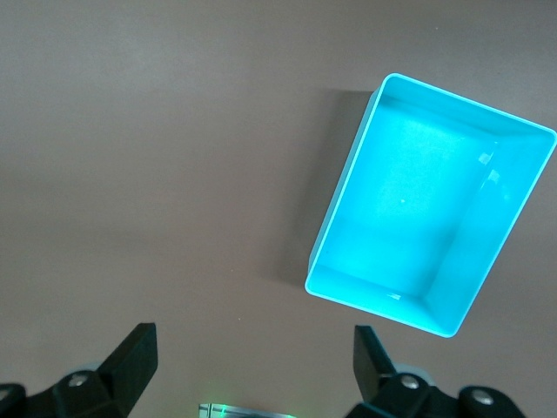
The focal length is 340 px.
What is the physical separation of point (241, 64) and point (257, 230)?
0.268m

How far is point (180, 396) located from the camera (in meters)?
0.670

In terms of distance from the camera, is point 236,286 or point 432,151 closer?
point 432,151

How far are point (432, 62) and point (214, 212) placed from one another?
1.378 ft

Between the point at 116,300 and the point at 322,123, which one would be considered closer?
the point at 322,123

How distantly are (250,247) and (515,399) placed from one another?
589mm

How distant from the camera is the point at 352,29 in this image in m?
0.503

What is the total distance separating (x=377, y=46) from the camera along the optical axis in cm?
50.7

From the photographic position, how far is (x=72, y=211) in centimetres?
58.6

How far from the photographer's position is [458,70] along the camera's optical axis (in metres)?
0.511

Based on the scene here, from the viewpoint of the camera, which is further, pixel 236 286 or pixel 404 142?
pixel 236 286

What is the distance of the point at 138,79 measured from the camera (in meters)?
0.531

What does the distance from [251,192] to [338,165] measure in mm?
149

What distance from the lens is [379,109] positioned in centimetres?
52.8

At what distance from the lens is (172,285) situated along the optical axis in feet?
2.010

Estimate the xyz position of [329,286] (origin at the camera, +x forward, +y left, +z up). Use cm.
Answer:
(53.3, -7.7, -11.9)

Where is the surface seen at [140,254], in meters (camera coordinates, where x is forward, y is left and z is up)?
(0.600, 0.250, -0.079)
